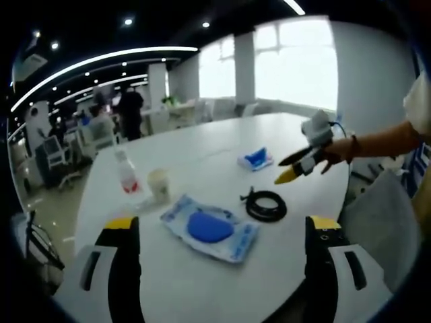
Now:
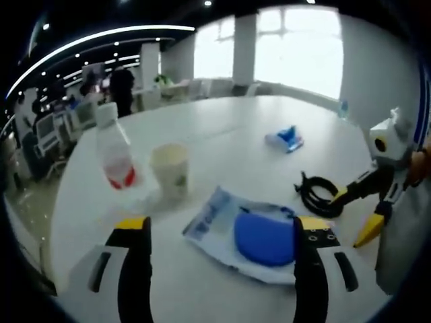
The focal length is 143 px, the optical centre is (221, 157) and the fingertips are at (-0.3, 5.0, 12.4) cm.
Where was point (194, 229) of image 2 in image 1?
[167, 216]
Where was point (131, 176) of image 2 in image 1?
[135, 186]
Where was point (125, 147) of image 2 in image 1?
[132, 170]
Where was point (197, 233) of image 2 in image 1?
[169, 219]
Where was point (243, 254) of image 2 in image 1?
[189, 233]
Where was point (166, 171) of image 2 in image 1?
[155, 184]
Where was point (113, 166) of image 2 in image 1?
[125, 180]
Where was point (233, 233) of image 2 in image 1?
[187, 222]
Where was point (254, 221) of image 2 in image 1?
[202, 216]
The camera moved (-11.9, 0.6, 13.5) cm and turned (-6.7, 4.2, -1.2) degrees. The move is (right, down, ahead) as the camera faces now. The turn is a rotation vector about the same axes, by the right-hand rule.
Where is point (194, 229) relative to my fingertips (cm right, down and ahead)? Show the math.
Same point in image 1: (167, 216)
Lens distortion: too large to triangulate
Depth by eye ≈ 17.3 cm
Right of the camera ≈ -3.7 cm
Down from the camera ≈ 9.7 cm
From the fingertips = (right, down, depth) - fingertips = (-3.7, 9.7, 17.3) - (-0.3, 5.0, 12.4) = (-3.4, 4.7, 4.9) cm
Between the fingers? no
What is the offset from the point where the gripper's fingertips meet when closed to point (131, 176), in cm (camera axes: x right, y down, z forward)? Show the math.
Same point in image 1: (135, 186)
Lens distortion: too large to triangulate
Depth by eye ≈ 16.6 cm
Right of the camera ≈ -12.2 cm
Down from the camera ≈ 2.6 cm
From the fingertips = (right, down, depth) - fingertips = (-12.2, 2.6, 16.6) - (-0.3, 5.0, 12.4) = (-11.9, -2.4, 4.2) cm
Between the fingers? no
